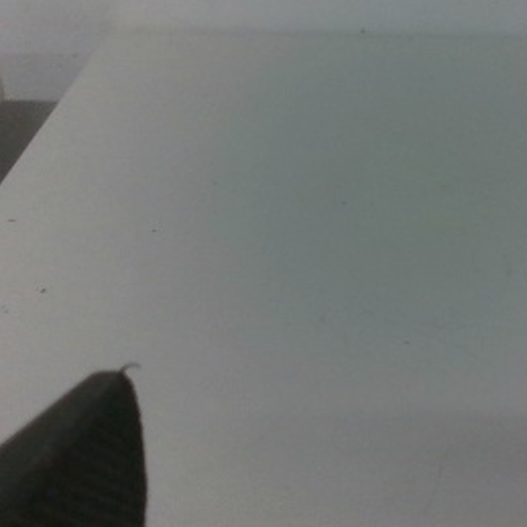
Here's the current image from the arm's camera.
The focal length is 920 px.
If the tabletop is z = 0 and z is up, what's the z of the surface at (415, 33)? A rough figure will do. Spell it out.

Zero millimetres.

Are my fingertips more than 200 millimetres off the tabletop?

No.

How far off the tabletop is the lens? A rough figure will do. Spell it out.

Two hundred forty-five millimetres.

